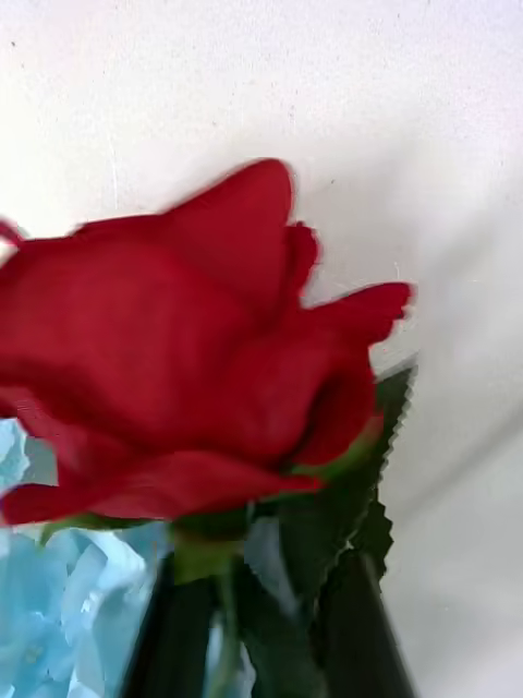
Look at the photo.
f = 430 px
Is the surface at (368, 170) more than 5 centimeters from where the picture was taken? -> yes
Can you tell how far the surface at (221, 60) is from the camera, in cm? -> Estimated at 10.3 centimeters.
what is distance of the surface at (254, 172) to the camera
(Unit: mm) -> 109 millimeters from the camera.
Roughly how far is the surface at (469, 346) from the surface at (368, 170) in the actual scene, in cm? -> roughly 5.5 centimeters
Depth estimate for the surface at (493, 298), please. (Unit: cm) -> Close to 11.2 centimeters.
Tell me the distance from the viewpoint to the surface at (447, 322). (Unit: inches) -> Approximately 4.6 inches.
